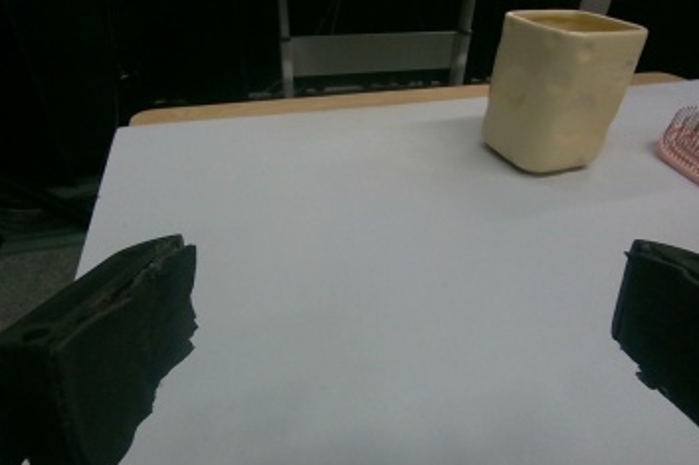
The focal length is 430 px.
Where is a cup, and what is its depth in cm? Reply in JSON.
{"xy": [571, 50], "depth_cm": 29.3}
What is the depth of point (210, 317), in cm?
22.1
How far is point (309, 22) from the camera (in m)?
1.849
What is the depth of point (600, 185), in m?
0.350
